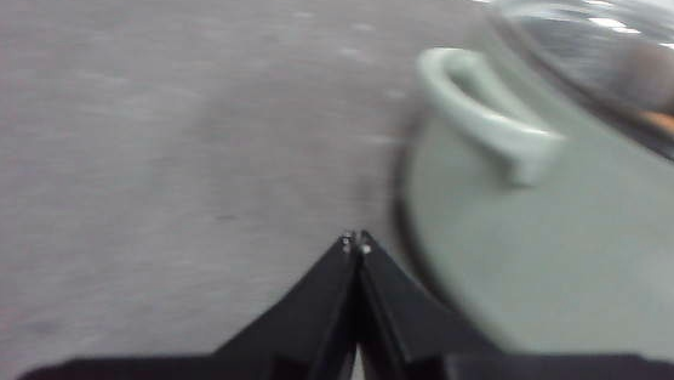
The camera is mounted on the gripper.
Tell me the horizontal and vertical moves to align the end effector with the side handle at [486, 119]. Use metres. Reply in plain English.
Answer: 0.050m right and 0.004m up to line up with the side handle at [486, 119].
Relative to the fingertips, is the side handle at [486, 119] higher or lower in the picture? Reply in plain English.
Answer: In the picture, the side handle at [486, 119] appears higher than the fingertips.
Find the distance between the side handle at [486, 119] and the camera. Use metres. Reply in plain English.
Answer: About 0.212m.
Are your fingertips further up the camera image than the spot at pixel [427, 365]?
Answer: Yes.
